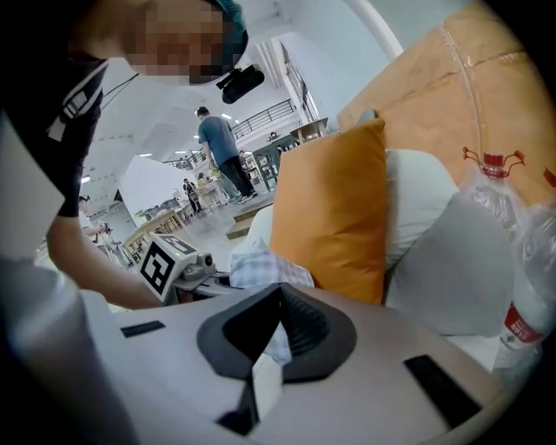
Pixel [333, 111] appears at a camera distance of 1.60 meters.
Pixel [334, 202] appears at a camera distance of 0.27 meters.
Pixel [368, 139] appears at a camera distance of 0.25 meters.
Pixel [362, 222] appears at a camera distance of 0.25 meters.
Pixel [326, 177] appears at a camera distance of 0.28 meters.
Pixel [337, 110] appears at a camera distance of 1.45 meters.
